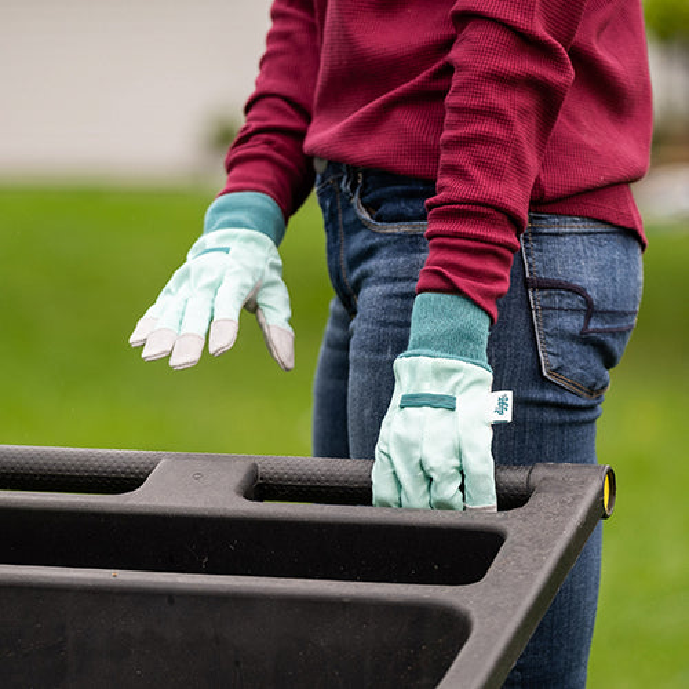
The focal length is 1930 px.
1 m — is the blue jeans closer than that to the camera? (Y/N)
=> N
How far away from the viewer does the leather palm glove at (x=441, y=414) sit? Answer in a sentence.
=> It's 1.66 m away.
How much distance lies between the jeans back pocket at (x=582, y=298) and the blue jeans at (x=524, y=357), point to point? Tell me briefly.
=> About 0.08 m.
Need depth of the teal glove cuff at (x=448, y=328) from the camera. Tell me briefly.
=> 1.67 m from the camera.
In this picture, how far from the camera is the jeans back pocket? Tell me briefly.
=> 1.77 m, roughly.
What's the camera's distance to pixel (x=36, y=456)? Answer in a sentence.
=> Pixel (x=36, y=456) sits about 1.69 m away.
i need the depth for pixel (x=473, y=473)
Tell me briefly.
=> Close to 1.62 m.
